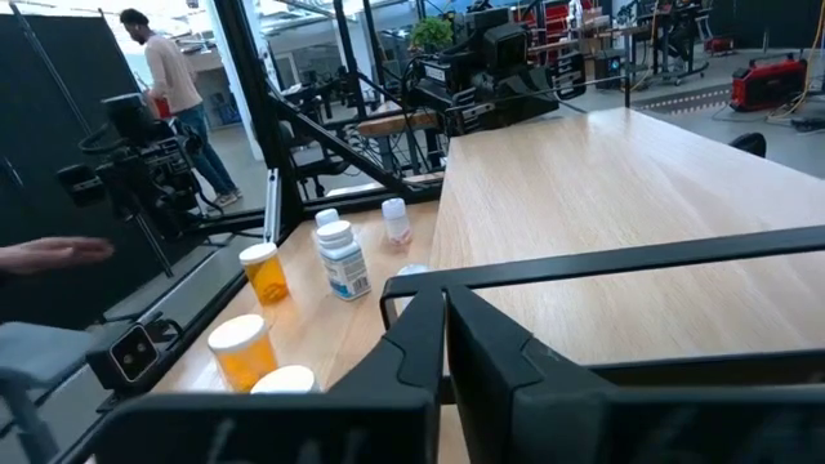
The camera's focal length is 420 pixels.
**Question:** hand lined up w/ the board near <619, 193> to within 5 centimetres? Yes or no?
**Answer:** no

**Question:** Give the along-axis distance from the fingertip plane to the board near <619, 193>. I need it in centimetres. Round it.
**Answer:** 14

